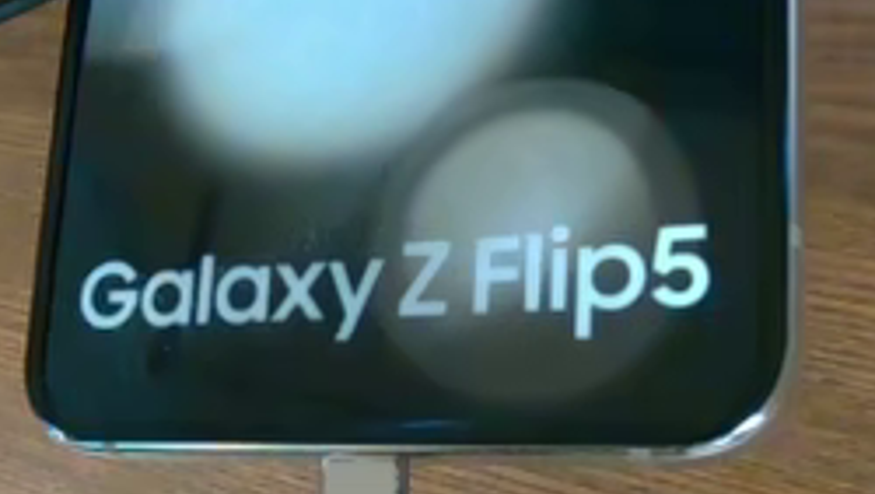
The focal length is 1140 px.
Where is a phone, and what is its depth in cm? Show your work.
Position in the image: (421, 215)
Opposite edges: (61, 113), (792, 113)
Apparent span = 792 - 61 = 731 px
Physical span ~ 6.9 cm
Distance = focal length * physical span / apparent span = 1140 * 6.9 / 731 = 10.8 cm
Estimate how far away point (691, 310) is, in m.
0.091
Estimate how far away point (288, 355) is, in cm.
10.2
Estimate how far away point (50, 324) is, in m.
0.112
